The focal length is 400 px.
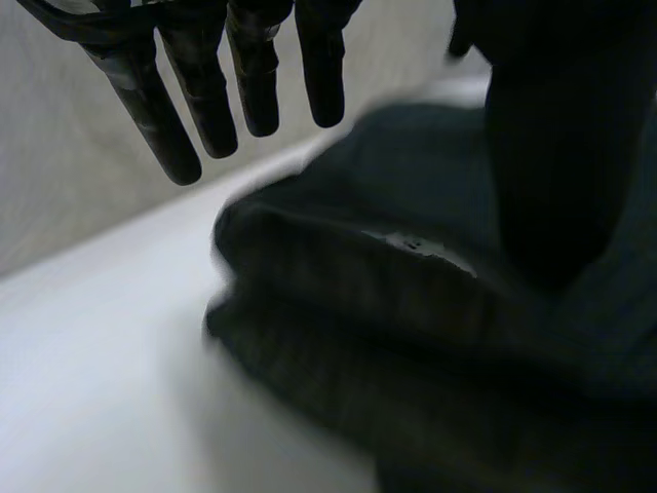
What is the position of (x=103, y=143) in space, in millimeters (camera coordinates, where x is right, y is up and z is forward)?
(-301, 142, 533)

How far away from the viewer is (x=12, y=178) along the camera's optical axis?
0.491 meters

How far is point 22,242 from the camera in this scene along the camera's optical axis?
0.506m

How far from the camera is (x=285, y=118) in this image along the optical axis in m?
0.656

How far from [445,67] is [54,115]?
0.682 meters

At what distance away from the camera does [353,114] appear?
0.720m

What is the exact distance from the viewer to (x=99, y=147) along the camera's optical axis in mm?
531

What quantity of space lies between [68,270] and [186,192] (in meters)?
0.187

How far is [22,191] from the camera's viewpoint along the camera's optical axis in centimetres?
49.8

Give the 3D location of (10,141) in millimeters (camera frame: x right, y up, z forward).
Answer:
(-386, 132, 484)

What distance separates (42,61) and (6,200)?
17.6 centimetres

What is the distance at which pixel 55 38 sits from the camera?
1.607 ft

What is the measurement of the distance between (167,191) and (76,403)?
336 mm

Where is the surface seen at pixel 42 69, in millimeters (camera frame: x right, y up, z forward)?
(-350, 221, 488)

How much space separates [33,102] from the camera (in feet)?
1.602

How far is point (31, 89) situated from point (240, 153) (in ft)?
0.884

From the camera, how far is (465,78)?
2.751 ft
